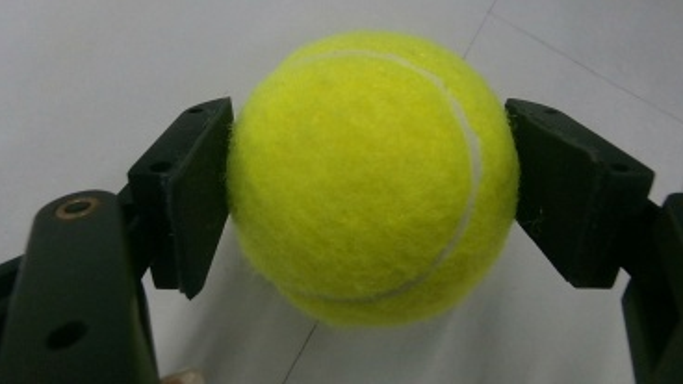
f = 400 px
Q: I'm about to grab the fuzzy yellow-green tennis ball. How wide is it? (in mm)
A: 65 mm
